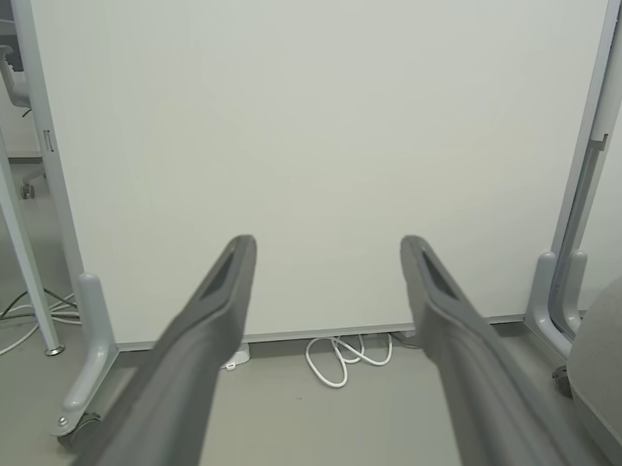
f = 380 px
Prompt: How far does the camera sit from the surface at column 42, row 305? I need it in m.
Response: ~0.89 m

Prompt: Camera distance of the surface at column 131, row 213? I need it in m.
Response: ~0.71 m

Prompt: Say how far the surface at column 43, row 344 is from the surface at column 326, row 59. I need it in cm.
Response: ~93 cm

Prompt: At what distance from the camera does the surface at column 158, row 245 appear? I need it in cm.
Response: ~74 cm

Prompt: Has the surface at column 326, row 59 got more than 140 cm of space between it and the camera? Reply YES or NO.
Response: NO

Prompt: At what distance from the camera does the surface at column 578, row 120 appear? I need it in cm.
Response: ~69 cm

